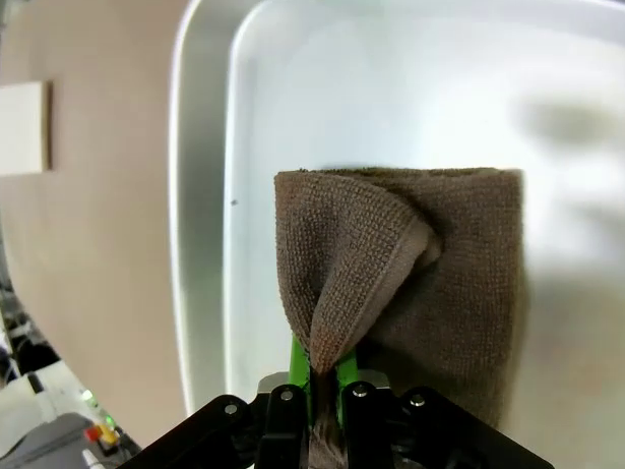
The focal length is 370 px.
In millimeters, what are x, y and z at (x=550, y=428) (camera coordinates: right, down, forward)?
(101, 81, 118)

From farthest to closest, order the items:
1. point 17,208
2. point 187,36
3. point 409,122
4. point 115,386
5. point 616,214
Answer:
point 17,208
point 115,386
point 187,36
point 409,122
point 616,214

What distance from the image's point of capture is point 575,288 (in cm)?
10.8

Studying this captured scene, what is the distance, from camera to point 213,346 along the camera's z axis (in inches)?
8.24

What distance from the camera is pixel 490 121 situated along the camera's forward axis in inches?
4.56

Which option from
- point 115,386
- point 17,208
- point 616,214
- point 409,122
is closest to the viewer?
point 616,214

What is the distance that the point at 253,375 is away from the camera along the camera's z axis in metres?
0.205

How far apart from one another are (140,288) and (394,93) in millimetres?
235

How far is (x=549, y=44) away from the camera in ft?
0.316

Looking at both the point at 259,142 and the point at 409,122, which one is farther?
the point at 259,142

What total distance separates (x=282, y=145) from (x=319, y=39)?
0.167 ft

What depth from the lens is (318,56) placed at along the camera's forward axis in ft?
0.478

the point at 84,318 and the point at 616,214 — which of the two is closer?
the point at 616,214

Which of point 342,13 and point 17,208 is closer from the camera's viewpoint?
point 342,13

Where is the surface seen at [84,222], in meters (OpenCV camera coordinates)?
(-0.219, -0.013, 0.311)

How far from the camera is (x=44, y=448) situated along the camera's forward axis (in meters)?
2.370

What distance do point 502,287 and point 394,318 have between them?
41 millimetres

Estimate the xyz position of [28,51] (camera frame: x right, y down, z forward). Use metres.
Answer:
(-0.412, -0.270, 0.377)

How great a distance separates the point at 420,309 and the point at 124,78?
0.819 ft

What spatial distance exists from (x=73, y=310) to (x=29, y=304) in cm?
30.8

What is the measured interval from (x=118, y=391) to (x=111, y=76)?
1.093 feet

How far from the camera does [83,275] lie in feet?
1.110

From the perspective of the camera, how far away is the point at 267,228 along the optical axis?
178 mm
